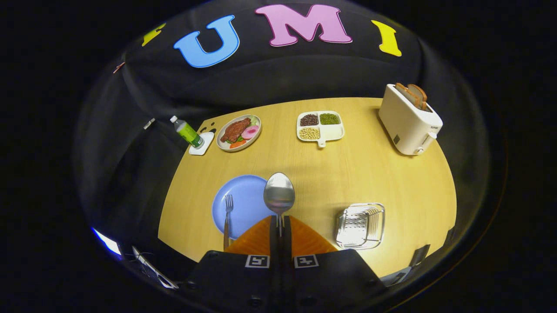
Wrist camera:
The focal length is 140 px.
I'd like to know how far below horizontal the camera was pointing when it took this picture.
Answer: 52°
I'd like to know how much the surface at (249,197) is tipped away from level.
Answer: 5°
